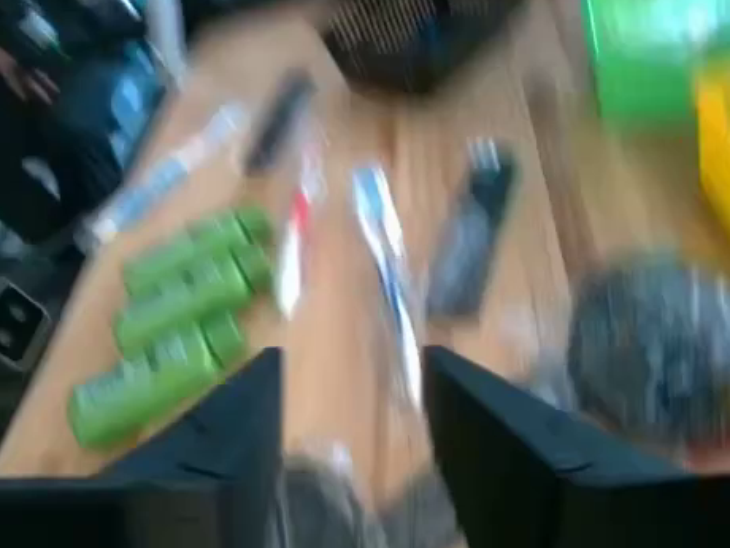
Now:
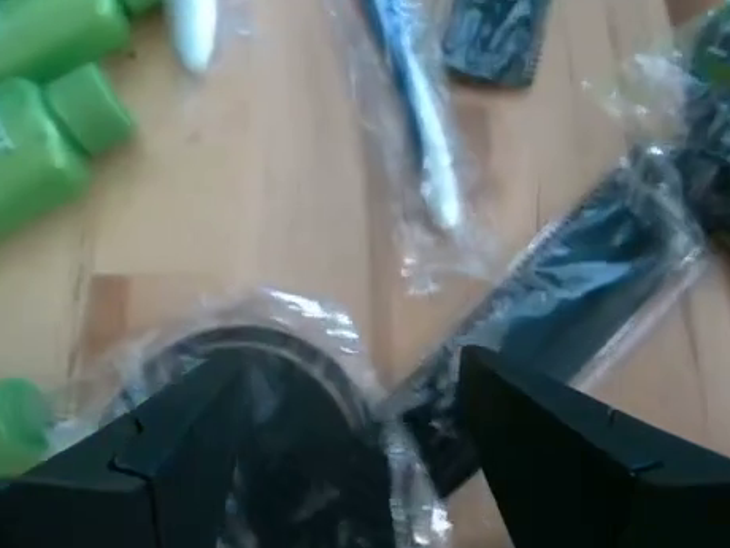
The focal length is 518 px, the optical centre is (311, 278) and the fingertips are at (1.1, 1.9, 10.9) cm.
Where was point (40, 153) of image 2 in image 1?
[199, 362]
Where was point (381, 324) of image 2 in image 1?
[377, 465]
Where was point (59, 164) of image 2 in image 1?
[207, 368]
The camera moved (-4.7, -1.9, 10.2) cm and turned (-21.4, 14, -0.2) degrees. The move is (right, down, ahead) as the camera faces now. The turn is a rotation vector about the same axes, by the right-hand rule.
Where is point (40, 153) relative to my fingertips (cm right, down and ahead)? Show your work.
In image 1: (199, 362)
Lens distortion: small, but there's too little parallax to triangulate reliably
Depth ≈ 14.0 cm
Right of the camera = (x - centre x) × depth / focal length = (40 - 311) × 14.0 / 518 = -7.3 cm
Down from the camera = (y - centre y) × depth / focal length = (153 - 278) × 14.0 / 518 = -3.4 cm
From the fingertips = (right, down, depth) - fingertips = (-7.3, -3.4, 14.0) - (1.1, 1.9, 10.9) = (-8.4, -5.3, 3.1) cm
Between the fingers? no
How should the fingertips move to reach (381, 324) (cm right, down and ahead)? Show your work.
In image 1: (377, 465)
Lens distortion: small
Without the rotation = (377, 465) rotated by (21.4, -14, 0.2) degrees = (248, 263)
Parallax in x = 248 - 381 = -133 px
Pixels from centre = 248 - 311 = -63 px
Depth = (focal length × move right - pixels from centre × move ahead) / parallax = (518 × (-4.7) - (-63) × 10.2) / (-133) = (-2434.6 - (-642.6)) / (-133) = -1792 / (-133) = 13.5 cm
Right of the camera = (x - centre x) × depth / focal length = (381 - 311) × 13.5 / 518 = 1.8 cm
Down from the camera = (y - centre y) × depth / focal length = (324 - 278) × 13.5 / 518 = 1.2 cm
From the fingertips = (right, down, depth) - fingertips = (1.8, 1.2, 13.5) - (1.1, 1.9, 10.9) = (0.7, -0.7, 2.6) cm
Between the fingers? no
